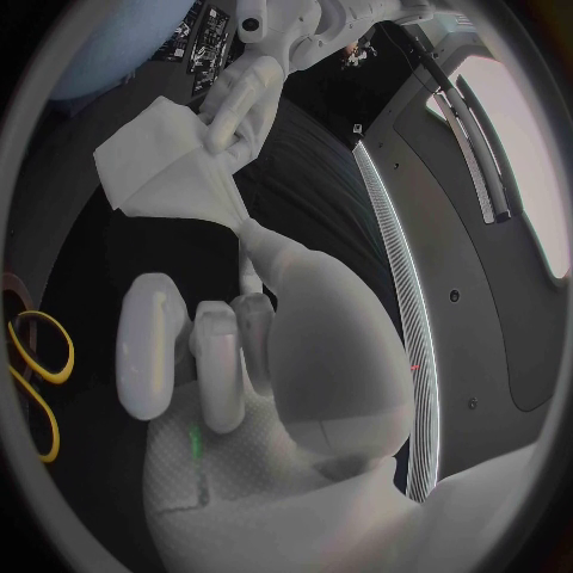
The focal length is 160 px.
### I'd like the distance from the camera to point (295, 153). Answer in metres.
1.163 metres

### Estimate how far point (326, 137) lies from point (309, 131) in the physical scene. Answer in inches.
16.0 inches

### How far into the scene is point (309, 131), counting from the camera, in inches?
61.8 inches

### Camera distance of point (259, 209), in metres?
0.764 metres

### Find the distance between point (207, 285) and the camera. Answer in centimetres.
51.9 centimetres

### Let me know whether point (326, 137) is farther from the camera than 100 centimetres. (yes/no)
Yes

